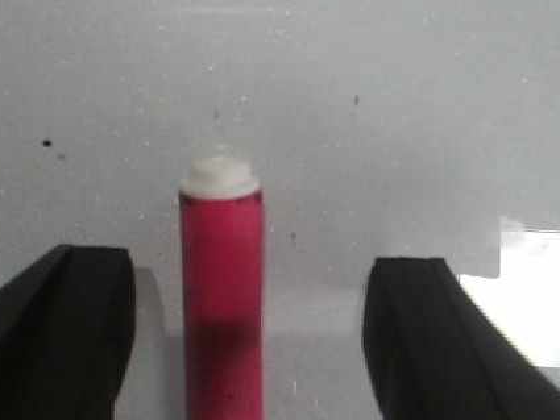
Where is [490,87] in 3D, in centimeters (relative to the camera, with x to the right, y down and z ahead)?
(4.4, -2.6, 13.7)

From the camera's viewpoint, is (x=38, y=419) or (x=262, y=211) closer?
(x=38, y=419)

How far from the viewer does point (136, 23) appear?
0.433 ft

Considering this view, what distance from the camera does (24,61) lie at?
0.134 metres

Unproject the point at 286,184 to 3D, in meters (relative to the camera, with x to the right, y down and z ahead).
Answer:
(0.001, -0.005, 0.141)

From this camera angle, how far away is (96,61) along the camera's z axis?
13.4cm

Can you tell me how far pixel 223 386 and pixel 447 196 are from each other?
0.062 metres

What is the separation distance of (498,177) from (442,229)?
0.65 inches

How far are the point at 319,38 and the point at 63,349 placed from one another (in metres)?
0.080

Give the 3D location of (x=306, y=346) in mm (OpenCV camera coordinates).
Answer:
(6, 31, 150)

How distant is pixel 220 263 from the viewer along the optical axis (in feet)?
0.432

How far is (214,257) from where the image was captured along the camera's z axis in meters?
0.132

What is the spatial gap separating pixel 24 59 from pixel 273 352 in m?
0.084

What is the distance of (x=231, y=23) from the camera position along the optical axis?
13.2cm

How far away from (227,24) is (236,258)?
0.049 meters

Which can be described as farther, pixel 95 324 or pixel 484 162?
pixel 484 162

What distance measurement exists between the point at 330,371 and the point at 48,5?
101 mm

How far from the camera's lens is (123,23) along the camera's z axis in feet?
0.433

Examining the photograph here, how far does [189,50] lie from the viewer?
0.134m

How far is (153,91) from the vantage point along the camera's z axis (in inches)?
5.33
